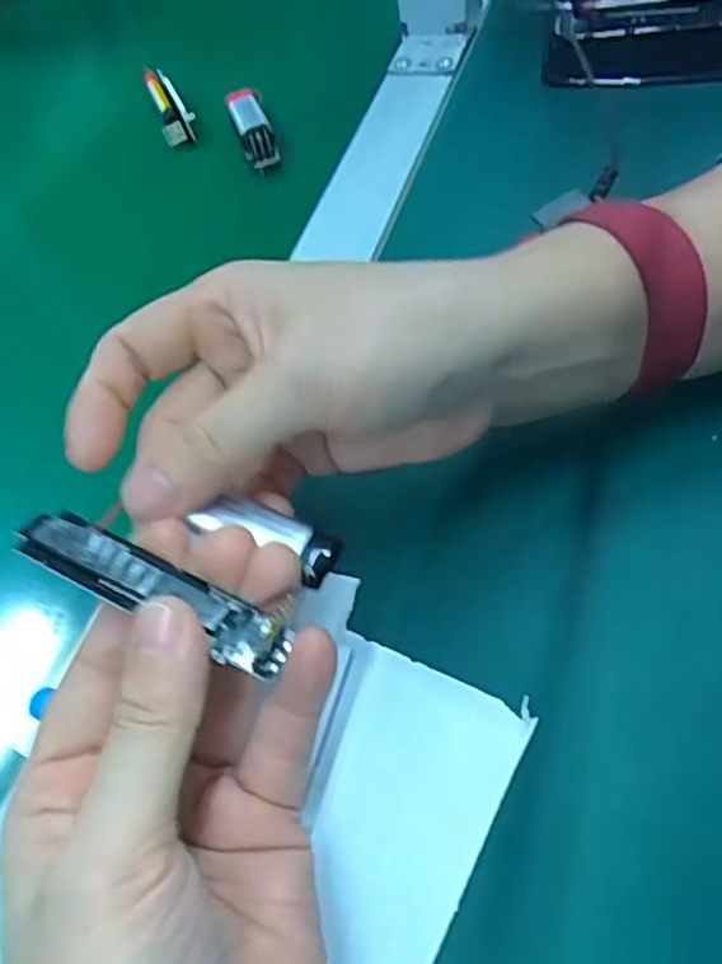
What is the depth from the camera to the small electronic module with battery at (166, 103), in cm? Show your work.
Edges: (156, 68), (185, 145)
Real size parallel to the image plane ≈ 4.9 cm
Size in the image = √((185 − 156)² + (145 − 68)²) = 82 px
Focal length ≈ 740 px
Distance from the camera = focal length × real size ÷ size in the image = 740 × 4.9 ÷ 82 = 44.2 cm
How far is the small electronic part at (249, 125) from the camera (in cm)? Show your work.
Edges: (238, 89), (270, 169)
Real size parallel to the image plane ≈ 4.8 cm
Size in the image = √((270 − 238)² + (169 − 89)²) = 86 px
Distance from the camera = focal length × real size ÷ size in the image = 740 × 4.8 ÷ 86 = 41.3 cm
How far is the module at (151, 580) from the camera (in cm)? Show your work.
Edges: (24, 526), (287, 660)
Real size parallel to the image plane ≈ 6.9 cm
Size in the image = √((287 − 24)² + (660 − 526)²) = 295 px
Distance from the camera = focal length × real size ÷ size in the image = 740 × 6.9 ÷ 295 = 17.3 cm
